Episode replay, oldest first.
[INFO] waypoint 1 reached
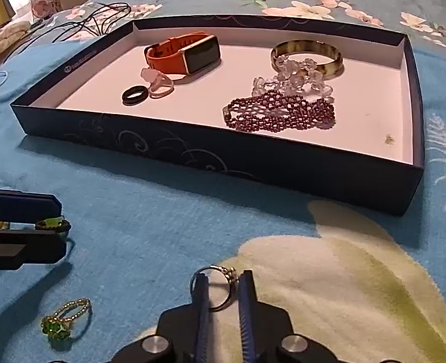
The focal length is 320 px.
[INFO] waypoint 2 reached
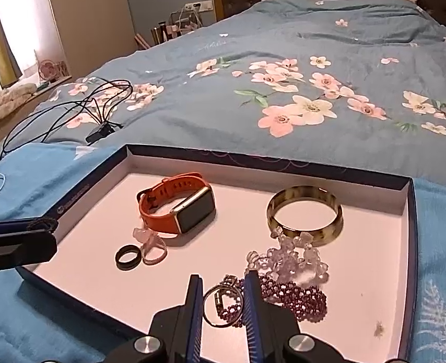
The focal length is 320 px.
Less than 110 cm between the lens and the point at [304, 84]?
yep
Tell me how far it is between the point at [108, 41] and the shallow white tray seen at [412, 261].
291.3 cm
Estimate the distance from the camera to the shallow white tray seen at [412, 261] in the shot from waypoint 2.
17.5 cm
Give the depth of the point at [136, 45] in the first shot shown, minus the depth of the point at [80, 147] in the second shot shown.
-9.3 cm
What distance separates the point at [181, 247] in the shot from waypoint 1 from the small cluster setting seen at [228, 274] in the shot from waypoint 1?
2.7 cm
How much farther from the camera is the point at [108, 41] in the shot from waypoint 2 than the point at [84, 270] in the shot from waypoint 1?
238.5 cm
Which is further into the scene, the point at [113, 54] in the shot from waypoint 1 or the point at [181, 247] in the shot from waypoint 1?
the point at [113, 54] in the shot from waypoint 1
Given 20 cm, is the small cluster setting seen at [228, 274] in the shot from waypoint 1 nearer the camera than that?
yep
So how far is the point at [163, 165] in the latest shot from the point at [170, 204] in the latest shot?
6.1 cm
